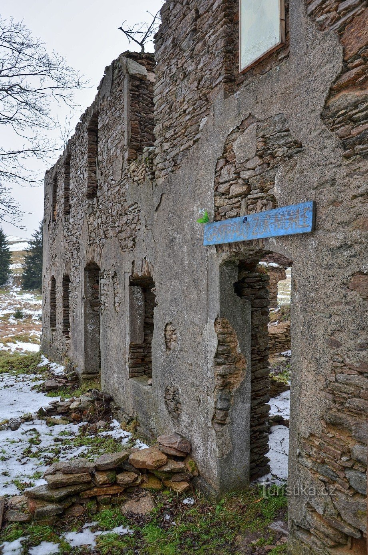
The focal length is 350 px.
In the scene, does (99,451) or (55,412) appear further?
(55,412)

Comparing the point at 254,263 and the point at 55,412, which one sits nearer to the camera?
the point at 254,263

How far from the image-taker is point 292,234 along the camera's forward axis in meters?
2.75

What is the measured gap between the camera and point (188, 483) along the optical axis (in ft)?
12.7

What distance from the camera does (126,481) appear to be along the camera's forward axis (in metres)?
3.88

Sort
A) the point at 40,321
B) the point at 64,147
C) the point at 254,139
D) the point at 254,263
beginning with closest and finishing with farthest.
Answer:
1. the point at 254,139
2. the point at 254,263
3. the point at 64,147
4. the point at 40,321

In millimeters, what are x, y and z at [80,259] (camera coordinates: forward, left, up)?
(8602, 2514, 443)

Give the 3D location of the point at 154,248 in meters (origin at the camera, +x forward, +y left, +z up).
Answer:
(5.00, 0.41, 0.41)

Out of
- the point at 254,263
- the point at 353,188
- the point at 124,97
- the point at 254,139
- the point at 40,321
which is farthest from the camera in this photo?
the point at 40,321

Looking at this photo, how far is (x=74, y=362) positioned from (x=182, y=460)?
18.6 ft

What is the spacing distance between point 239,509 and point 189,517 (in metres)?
0.50

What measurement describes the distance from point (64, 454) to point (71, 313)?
4899 millimetres

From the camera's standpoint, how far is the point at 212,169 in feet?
12.2

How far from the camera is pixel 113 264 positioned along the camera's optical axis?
658 centimetres

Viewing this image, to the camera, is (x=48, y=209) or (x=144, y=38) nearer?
(x=144, y=38)

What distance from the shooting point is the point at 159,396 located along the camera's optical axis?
15.8ft

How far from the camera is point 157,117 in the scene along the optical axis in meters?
4.95

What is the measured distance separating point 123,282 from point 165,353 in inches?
72.4

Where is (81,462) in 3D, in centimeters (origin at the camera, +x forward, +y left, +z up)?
(398, 115, -210)

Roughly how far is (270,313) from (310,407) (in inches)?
414

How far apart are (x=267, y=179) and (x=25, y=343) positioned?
50.9 ft

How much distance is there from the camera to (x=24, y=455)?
4.98m

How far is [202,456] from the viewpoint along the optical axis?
3832 mm
